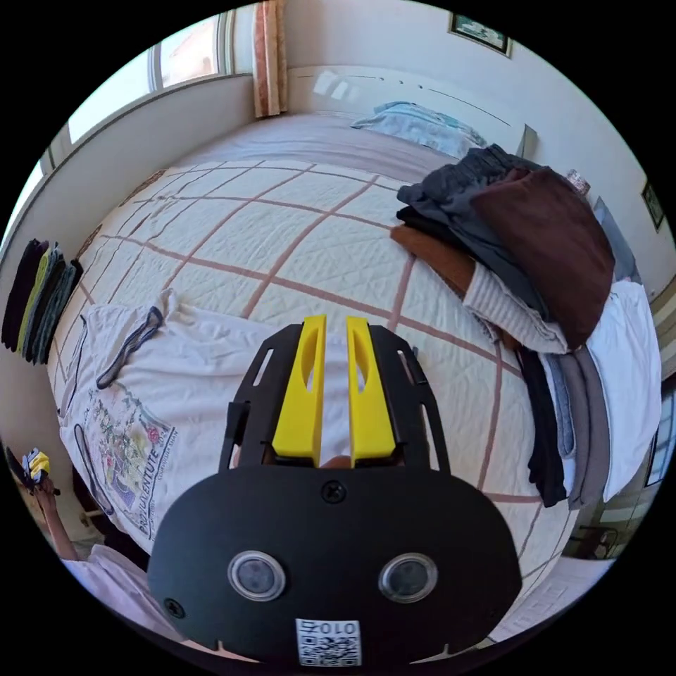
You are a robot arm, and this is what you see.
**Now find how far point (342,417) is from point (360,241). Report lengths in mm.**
298 mm

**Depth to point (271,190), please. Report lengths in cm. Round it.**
39 cm

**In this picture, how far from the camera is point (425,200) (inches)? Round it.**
11 in

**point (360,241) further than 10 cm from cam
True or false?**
True

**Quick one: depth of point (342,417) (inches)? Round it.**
9 in

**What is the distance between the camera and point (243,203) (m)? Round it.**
0.37 m

